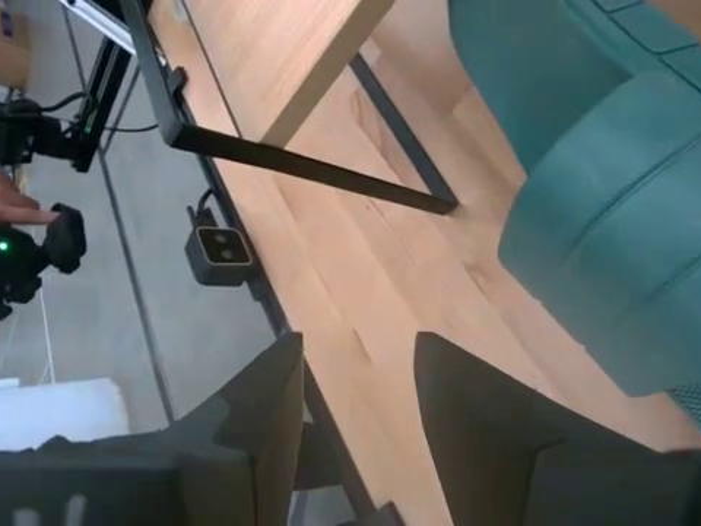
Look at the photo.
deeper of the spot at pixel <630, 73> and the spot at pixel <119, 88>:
the spot at pixel <119, 88>
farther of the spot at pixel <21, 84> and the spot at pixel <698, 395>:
the spot at pixel <21, 84>
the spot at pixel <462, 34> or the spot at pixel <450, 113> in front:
the spot at pixel <462, 34>
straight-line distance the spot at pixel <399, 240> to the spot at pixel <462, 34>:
125 mm
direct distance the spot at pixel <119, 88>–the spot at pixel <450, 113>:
597 mm
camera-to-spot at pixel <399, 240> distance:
314 mm
